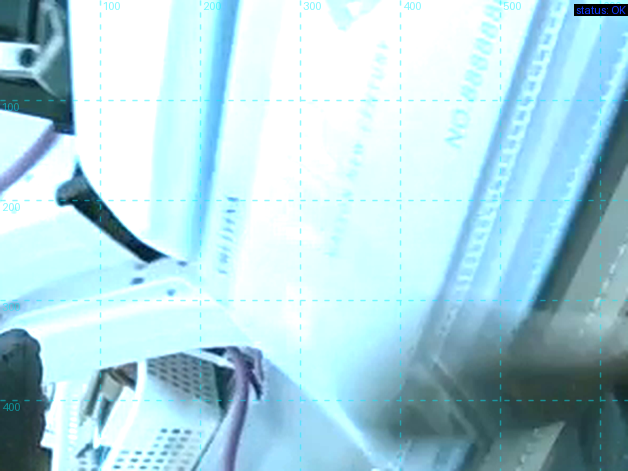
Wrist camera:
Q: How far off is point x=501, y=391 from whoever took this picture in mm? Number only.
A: 137
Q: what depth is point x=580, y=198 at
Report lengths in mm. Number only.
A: 119
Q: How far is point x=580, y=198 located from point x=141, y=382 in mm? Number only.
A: 795
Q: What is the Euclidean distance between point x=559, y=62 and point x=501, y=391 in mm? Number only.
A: 51
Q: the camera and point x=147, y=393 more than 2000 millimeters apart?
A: No
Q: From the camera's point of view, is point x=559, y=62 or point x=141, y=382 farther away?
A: point x=141, y=382
